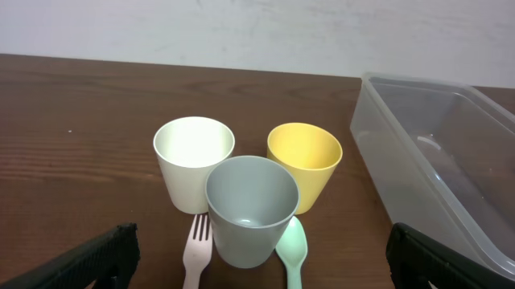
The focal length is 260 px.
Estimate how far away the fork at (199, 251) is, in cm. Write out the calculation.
Physical size ≈ 2.5 cm
Endpoints: (185, 249), (211, 254)
Size in pixels = √((211 - 185)² + (254 - 249)²) = 26 px
Distance = focal length × physical size / size in pixels = 260 × 2.5 / 26 = 25.0 cm
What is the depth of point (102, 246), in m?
0.078
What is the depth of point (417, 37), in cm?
58.8
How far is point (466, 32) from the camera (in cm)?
59.2
